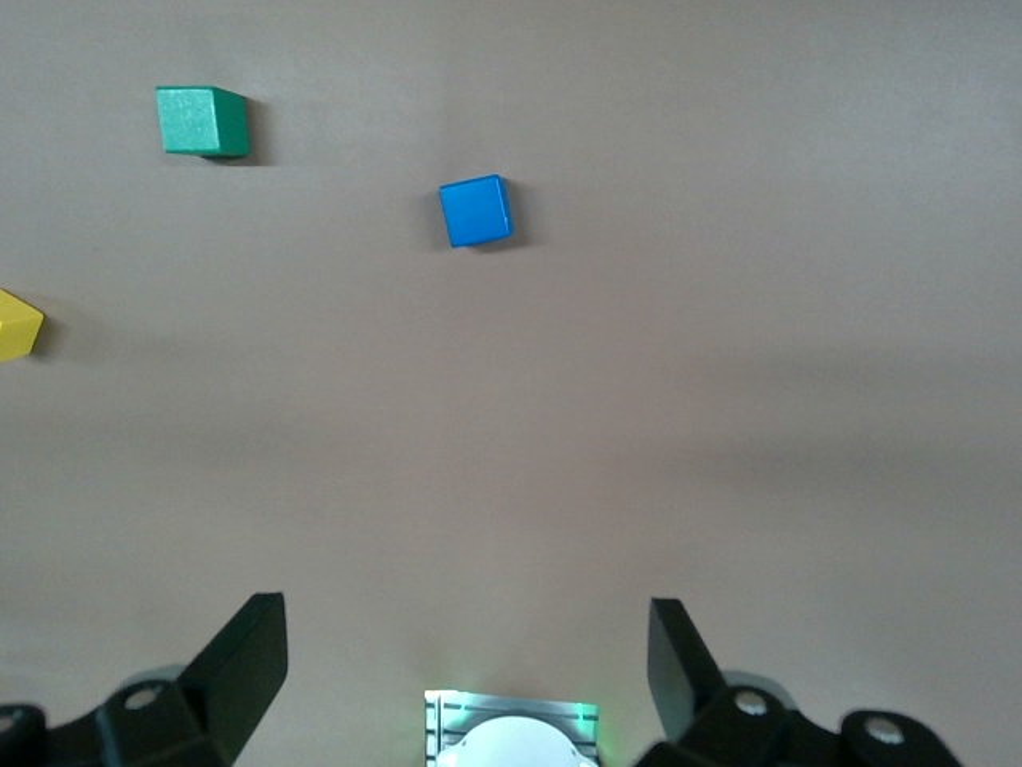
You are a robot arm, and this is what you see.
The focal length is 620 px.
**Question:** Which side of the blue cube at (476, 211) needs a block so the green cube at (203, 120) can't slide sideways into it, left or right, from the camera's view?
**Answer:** left

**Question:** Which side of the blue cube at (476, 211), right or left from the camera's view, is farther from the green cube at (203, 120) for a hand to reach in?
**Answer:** right

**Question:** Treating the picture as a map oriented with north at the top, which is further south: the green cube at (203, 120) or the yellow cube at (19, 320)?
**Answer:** the yellow cube

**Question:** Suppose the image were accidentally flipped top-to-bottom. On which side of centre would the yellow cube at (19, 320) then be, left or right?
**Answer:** left

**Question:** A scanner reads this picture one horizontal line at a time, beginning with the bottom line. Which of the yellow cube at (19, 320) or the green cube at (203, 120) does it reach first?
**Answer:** the yellow cube

